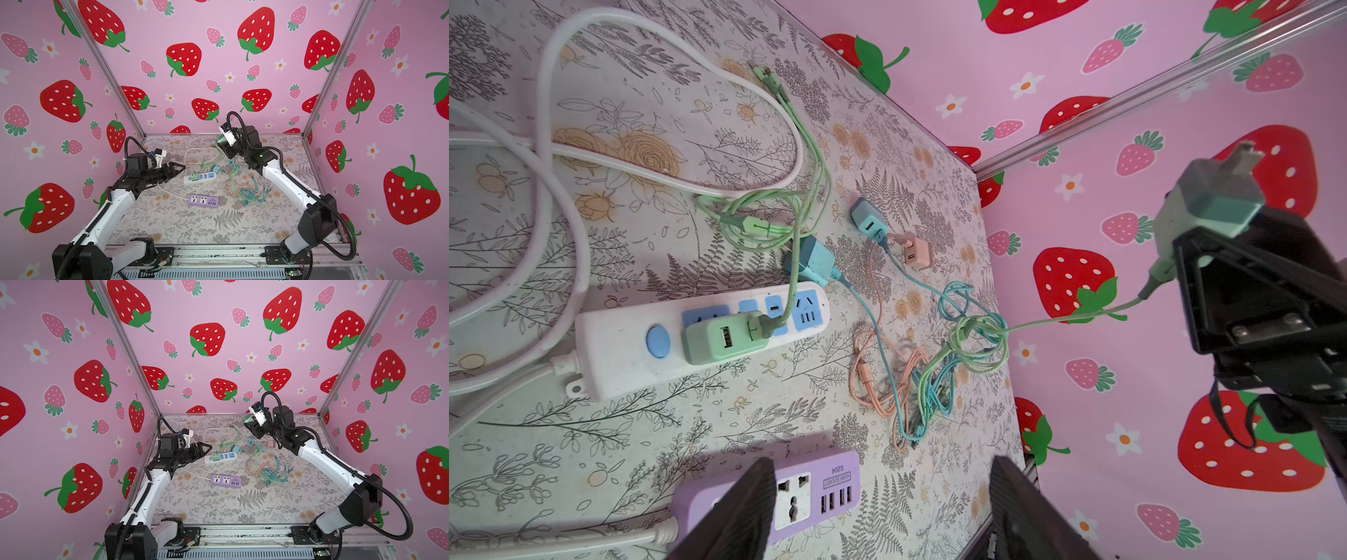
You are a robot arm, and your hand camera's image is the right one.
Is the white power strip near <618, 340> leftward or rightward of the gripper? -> left
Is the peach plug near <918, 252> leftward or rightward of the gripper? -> right
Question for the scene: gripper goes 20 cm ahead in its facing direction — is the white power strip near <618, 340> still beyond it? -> nope
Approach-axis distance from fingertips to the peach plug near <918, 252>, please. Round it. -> 16 in
